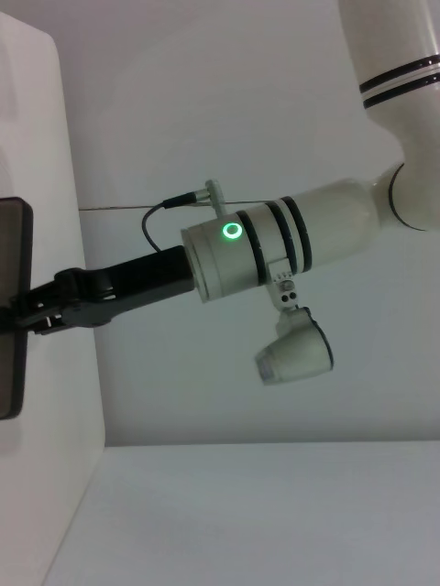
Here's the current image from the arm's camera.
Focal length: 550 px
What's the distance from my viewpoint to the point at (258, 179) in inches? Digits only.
30.3
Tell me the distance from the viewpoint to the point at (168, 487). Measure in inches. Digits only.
30.9
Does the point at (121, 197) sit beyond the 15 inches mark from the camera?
yes
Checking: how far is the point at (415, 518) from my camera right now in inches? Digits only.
27.4
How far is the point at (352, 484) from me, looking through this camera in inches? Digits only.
30.0
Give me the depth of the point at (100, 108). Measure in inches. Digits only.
30.3
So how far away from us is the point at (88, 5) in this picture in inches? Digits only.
29.1
